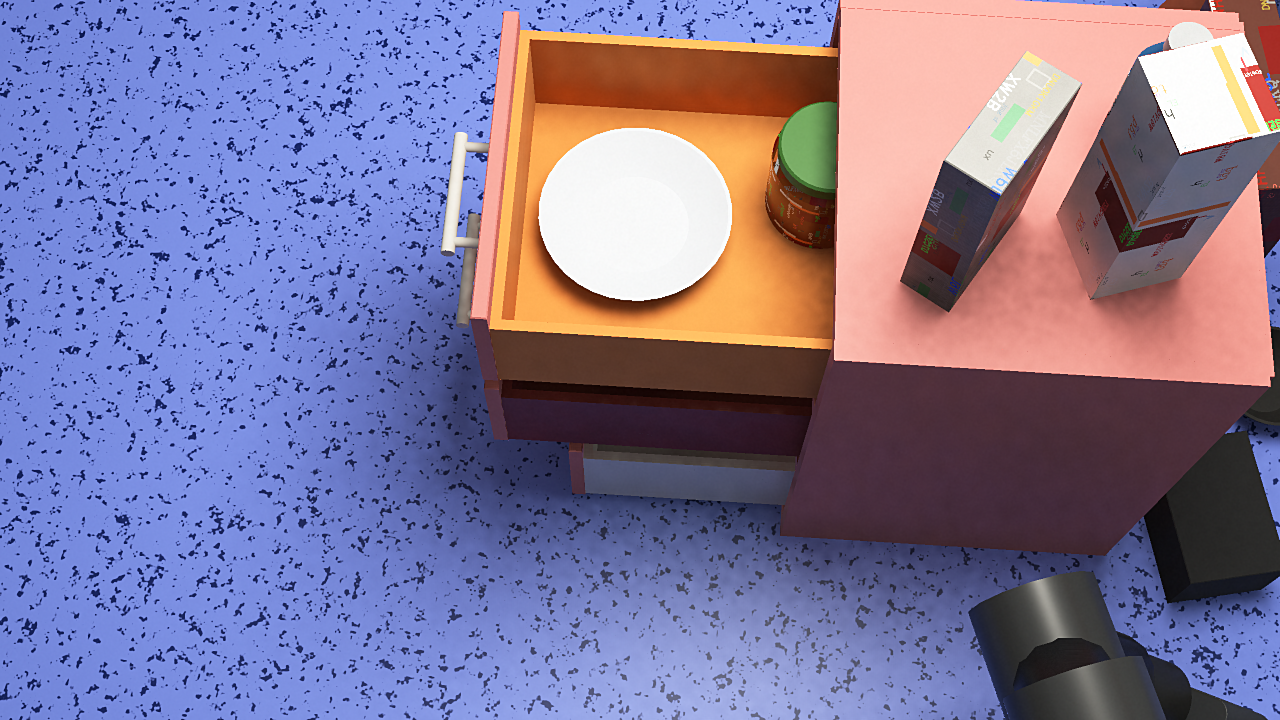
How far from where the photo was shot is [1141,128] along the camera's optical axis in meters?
1.040

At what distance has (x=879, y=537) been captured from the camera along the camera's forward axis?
155.7 centimetres

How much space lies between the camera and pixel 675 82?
136.0 centimetres

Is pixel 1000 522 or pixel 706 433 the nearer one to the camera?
pixel 706 433

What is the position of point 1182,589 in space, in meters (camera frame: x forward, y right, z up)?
(1.507, 0.486, -0.205)

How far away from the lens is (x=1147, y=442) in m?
1.283

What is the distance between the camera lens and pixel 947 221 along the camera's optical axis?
3.562ft

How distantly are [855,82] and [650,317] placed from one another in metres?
0.243

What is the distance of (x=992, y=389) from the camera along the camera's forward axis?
1202mm

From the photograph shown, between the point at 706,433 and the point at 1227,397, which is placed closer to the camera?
the point at 1227,397

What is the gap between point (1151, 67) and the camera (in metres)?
1.017

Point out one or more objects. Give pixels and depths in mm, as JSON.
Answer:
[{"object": "plate", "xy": [635, 214], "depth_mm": 1360}]

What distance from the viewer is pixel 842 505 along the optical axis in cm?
147.4

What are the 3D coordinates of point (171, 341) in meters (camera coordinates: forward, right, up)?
(1.640, -0.456, 0.018)

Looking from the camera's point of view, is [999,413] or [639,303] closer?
[999,413]

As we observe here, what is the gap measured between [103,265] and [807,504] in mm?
740

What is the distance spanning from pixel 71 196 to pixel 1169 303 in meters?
1.083

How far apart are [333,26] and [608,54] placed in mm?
552
